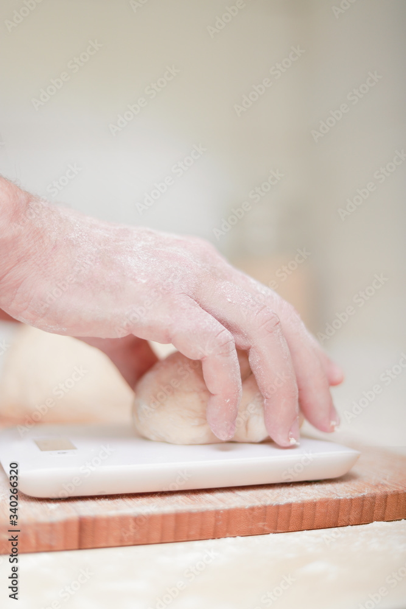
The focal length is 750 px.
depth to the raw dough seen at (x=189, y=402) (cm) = 43.6
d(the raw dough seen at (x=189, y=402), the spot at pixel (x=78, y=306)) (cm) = 8.8
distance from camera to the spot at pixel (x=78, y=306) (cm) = 39.9
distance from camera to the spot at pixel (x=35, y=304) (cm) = 40.0
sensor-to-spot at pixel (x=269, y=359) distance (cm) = 42.0
